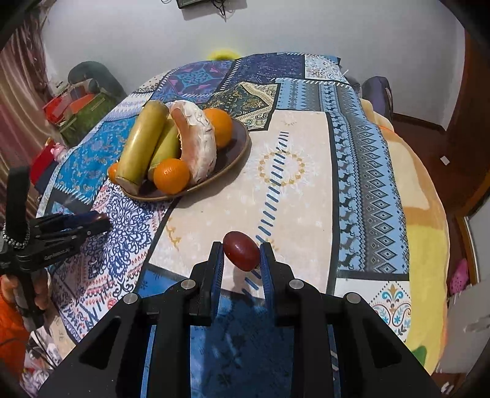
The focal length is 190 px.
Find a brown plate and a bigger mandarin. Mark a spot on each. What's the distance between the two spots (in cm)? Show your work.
Brown plate: at (223, 165), depth ≈ 21.7 cm
Bigger mandarin: at (171, 174), depth ≈ 17.0 cm
Offset in the image plane ≈ 5.0 cm
Depth offset = 21.7 - 17.0 = 4.7 cm
Straight-line distance = √(offset in the image plane² + depth offset²) = √(5.0² + 4.7²) = 6.9 cm
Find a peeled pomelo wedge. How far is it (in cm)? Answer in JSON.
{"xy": [198, 144], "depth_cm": 18.4}
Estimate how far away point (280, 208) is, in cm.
18.3
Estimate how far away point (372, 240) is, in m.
0.142
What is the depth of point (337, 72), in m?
0.329
